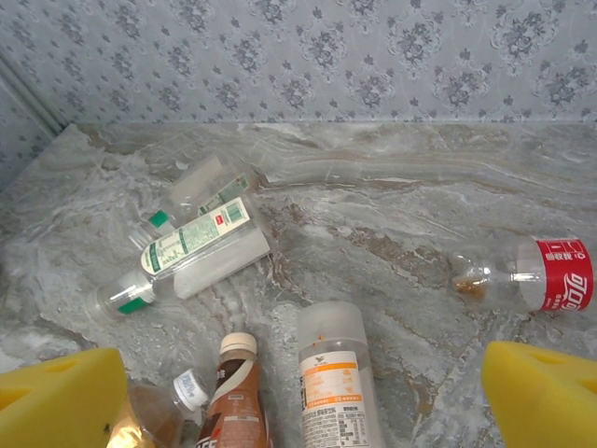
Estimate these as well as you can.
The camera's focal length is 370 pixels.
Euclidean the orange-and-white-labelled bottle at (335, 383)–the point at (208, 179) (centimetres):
29.2
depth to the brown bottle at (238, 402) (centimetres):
27.5
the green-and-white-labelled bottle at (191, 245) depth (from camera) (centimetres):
36.0
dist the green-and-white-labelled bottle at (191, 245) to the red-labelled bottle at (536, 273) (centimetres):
30.0
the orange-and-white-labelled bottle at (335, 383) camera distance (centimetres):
25.7
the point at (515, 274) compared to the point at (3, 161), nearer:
point at (515, 274)
